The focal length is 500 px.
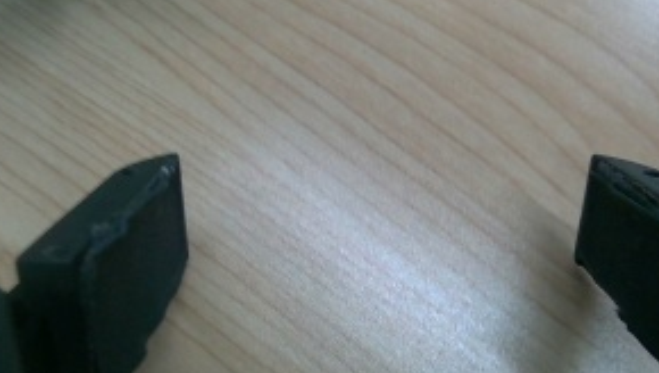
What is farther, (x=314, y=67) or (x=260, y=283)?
(x=314, y=67)

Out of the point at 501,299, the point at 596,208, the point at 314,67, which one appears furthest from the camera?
the point at 314,67

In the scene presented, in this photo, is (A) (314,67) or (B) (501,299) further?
(A) (314,67)

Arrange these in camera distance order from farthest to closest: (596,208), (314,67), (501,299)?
1. (314,67)
2. (501,299)
3. (596,208)

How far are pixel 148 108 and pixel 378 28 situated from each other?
6.3 cm

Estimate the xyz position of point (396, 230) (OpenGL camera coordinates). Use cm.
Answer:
(1.5, -0.9, -10.8)

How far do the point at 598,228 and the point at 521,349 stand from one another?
3.1 cm

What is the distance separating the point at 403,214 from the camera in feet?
0.36

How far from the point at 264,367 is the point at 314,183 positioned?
0.129 ft

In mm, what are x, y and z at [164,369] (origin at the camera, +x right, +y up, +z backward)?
(-31, -35, -97)

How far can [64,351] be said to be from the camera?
0.06m

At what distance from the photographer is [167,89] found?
122 millimetres

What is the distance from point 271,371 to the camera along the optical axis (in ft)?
0.32

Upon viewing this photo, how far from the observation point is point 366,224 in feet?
0.36

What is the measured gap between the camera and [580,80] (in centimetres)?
12.4

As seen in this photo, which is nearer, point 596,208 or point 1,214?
point 596,208

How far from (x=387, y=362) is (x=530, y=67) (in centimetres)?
8.2

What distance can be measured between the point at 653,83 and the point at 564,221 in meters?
0.05

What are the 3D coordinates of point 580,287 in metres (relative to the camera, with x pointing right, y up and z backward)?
(0.052, -0.021, -0.103)

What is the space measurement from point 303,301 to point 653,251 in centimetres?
6.2

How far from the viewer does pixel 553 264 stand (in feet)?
0.34

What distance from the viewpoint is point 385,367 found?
0.319 ft

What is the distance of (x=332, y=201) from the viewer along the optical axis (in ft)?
0.36
